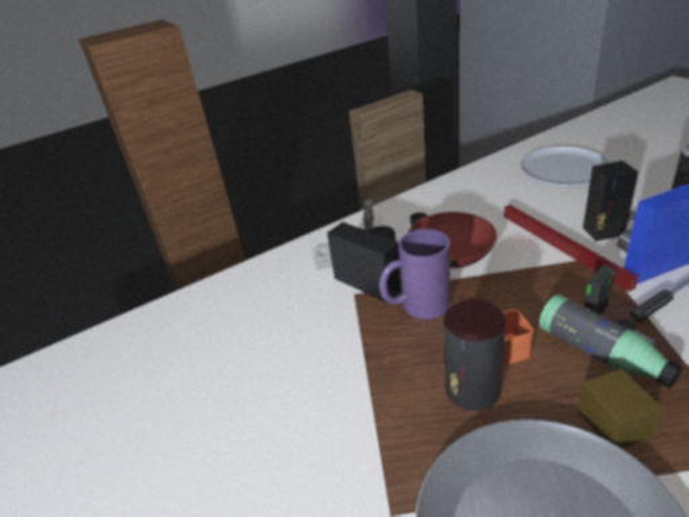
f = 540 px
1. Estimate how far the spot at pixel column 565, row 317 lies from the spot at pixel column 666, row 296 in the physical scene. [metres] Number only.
0.163
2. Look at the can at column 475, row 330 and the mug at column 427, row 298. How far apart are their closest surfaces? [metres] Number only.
0.106
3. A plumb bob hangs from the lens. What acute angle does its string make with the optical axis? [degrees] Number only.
55
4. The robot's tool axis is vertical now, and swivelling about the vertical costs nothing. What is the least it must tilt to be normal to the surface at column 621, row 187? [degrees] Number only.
90
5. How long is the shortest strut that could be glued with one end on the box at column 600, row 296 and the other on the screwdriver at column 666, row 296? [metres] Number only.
0.030
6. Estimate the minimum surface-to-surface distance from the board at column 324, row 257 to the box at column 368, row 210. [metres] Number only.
0.061
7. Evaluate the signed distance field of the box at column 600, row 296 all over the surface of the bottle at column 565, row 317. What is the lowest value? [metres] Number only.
0.014
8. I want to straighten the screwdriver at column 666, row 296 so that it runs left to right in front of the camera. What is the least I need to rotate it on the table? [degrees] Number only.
32
